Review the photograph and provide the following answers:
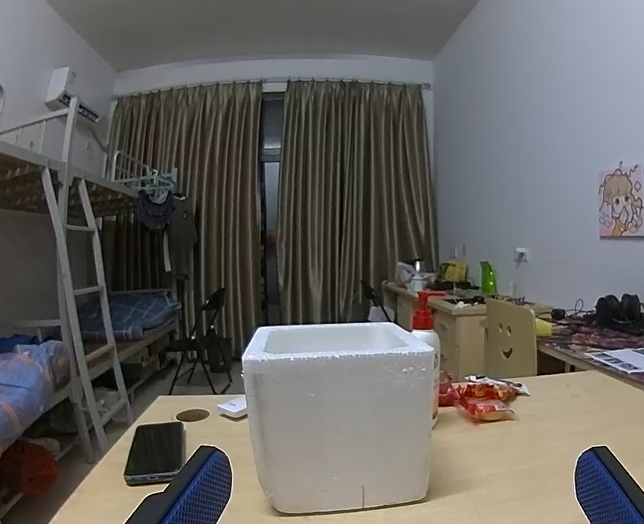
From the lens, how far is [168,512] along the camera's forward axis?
0.249 ft

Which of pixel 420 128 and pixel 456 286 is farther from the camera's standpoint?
pixel 420 128

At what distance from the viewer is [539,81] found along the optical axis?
191.3 cm

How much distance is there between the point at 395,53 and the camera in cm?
378.7

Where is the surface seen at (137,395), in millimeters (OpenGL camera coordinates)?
(-1425, -919, -2764)

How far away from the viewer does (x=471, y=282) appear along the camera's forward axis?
2.945 metres

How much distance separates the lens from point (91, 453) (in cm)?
172.6

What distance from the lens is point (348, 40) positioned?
11.742ft

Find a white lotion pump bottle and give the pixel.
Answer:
(423, 331)

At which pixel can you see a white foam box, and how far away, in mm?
(341,415), 338 mm

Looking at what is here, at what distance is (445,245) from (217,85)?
8.931 ft

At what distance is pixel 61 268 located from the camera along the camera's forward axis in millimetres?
1548

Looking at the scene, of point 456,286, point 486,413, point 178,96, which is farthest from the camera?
point 178,96

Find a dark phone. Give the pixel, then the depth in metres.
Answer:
(156,453), 0.450 metres

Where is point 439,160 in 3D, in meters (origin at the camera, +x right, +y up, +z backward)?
(1.060, 0.981, -3.699)

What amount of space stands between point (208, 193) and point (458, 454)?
3656 millimetres

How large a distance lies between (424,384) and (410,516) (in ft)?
0.425

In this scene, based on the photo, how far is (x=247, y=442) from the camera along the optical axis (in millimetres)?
507

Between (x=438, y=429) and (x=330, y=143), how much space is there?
3544 mm

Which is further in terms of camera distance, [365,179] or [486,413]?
[365,179]
